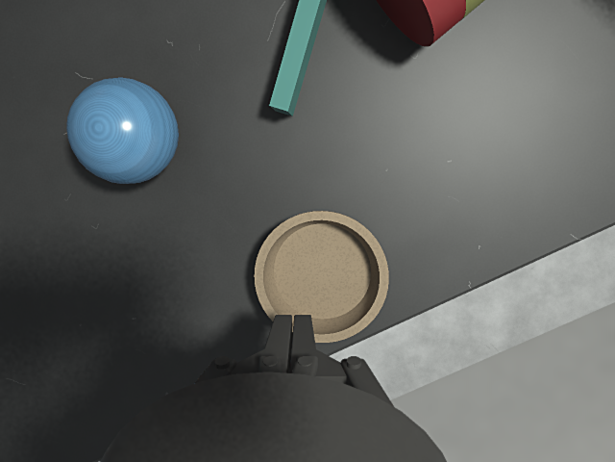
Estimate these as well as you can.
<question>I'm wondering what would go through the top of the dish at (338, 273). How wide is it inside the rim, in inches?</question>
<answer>2.1 inches</answer>
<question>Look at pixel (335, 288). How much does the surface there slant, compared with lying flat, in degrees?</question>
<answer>0°</answer>
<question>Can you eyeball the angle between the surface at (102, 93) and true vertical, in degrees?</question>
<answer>53°</answer>
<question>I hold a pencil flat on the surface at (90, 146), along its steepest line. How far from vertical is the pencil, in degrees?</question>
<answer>67°</answer>
